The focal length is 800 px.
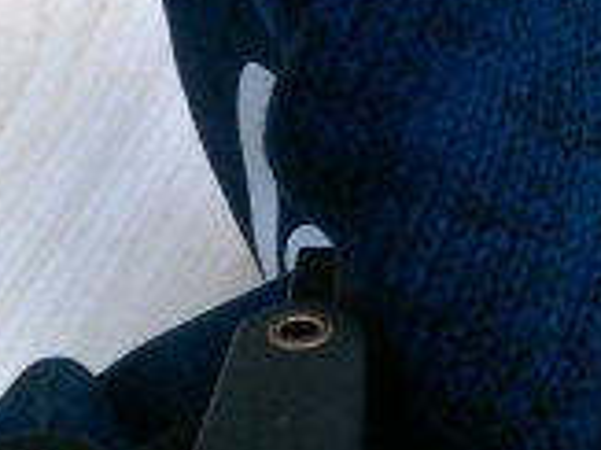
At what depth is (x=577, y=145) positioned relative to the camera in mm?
73

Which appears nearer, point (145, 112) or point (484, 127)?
point (484, 127)

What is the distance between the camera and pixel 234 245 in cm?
29.2

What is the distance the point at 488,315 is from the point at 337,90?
0.025 metres

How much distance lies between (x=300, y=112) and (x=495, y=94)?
0.019m

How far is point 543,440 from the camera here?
72 millimetres

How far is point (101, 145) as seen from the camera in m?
0.301

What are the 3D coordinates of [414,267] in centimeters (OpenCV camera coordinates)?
(1.1, 0.4, 7.5)

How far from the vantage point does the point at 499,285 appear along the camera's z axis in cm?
7.2

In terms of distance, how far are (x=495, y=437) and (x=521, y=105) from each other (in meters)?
0.031

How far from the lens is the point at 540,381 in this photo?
72 millimetres

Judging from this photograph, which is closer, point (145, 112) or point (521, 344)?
point (521, 344)

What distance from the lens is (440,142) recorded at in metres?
0.073

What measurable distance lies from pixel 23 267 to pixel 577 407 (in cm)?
25.0

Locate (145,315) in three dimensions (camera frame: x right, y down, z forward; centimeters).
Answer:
(-5.2, 3.0, 28.7)

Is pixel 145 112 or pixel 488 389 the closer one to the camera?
pixel 488 389

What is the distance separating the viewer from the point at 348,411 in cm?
6.5

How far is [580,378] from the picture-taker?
0.072 meters

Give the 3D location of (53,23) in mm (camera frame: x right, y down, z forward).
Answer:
(-93, -77, 313)

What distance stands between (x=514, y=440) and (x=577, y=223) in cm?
2.1

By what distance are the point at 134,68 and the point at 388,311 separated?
9.91 inches
